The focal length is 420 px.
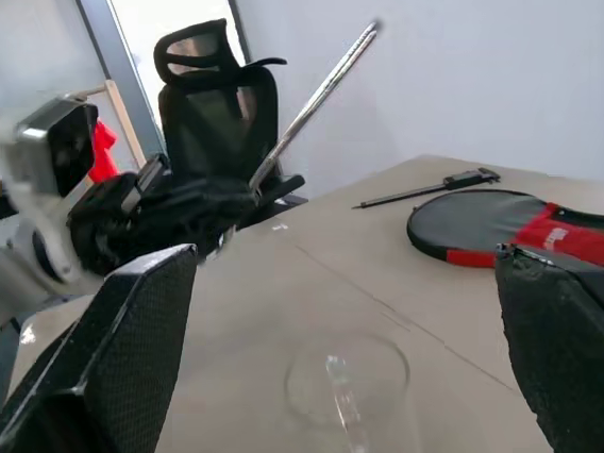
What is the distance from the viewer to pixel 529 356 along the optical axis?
0.083 m

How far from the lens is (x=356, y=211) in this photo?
67.5 centimetres

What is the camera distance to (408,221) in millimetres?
561

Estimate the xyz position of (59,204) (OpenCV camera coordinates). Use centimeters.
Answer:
(-13.2, -1.2, 22.7)

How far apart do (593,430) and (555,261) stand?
2.8 centimetres

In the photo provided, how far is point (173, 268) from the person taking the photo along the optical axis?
0.085 m

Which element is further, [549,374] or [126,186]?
[126,186]

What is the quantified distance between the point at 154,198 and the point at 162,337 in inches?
6.78

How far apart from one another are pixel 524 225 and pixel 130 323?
48.6 cm

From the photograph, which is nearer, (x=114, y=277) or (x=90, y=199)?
(x=114, y=277)

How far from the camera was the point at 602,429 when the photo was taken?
0.205ft

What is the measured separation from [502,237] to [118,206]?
0.387 meters

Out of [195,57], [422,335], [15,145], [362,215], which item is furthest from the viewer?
[195,57]

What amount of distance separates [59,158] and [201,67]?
0.937 m

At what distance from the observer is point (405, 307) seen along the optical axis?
409 millimetres

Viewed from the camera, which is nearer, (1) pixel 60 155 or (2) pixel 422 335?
(1) pixel 60 155

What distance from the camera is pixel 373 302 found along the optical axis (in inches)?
16.96

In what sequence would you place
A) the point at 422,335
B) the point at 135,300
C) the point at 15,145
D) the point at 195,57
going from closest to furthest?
1. the point at 135,300
2. the point at 15,145
3. the point at 422,335
4. the point at 195,57

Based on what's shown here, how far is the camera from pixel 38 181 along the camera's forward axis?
212mm

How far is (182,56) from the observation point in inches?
42.02

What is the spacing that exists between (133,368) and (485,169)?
72.9 cm

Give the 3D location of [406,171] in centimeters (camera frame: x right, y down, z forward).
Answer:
(19.5, -10.2, 77.8)

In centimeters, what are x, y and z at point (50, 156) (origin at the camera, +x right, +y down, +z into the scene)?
(-12.5, -3.5, 20.7)
